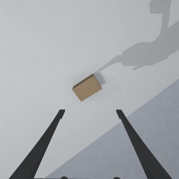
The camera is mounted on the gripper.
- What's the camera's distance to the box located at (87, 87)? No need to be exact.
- 31 cm
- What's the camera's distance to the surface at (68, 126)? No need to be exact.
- 39 cm
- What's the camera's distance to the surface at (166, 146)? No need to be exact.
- 134 cm
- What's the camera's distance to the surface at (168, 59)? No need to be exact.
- 33 cm
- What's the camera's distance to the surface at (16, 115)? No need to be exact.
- 37 cm
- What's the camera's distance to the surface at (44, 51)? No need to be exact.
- 31 cm
